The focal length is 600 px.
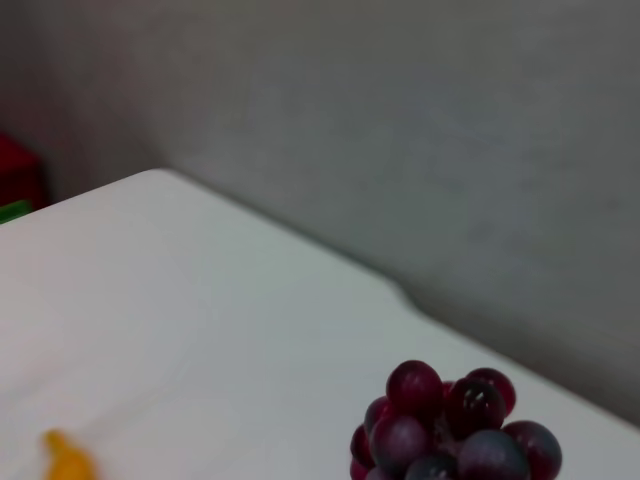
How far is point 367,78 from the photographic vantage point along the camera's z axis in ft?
1.946

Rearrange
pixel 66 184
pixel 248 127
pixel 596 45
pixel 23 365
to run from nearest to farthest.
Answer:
pixel 596 45 < pixel 23 365 < pixel 248 127 < pixel 66 184

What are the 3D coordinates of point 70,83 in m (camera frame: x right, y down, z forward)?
(-0.435, -0.268, 1.039)

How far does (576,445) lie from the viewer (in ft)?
1.587

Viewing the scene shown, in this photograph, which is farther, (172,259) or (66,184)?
(66,184)

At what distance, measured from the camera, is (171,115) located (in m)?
0.861

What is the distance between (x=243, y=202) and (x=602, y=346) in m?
0.479

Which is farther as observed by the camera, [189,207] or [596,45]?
[189,207]

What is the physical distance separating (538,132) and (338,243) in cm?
30.5

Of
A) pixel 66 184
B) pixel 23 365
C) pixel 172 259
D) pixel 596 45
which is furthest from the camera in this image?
pixel 66 184

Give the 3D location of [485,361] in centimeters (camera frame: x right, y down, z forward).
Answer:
(14.5, 11.0, 55.4)

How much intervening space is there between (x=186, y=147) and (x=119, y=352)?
15.69 inches

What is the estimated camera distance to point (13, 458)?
0.447m

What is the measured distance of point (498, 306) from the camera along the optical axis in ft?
1.965

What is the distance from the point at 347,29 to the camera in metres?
0.584

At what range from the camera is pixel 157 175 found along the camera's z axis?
0.842 metres

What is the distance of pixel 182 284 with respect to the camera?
63.5 centimetres

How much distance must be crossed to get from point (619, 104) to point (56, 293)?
0.533 metres

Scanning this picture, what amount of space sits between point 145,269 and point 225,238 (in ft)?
0.335

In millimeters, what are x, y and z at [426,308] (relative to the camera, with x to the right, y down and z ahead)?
(111, 75, 671)

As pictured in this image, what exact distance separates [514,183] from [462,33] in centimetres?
13.3

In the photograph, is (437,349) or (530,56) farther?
(437,349)

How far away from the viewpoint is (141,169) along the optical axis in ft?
3.181
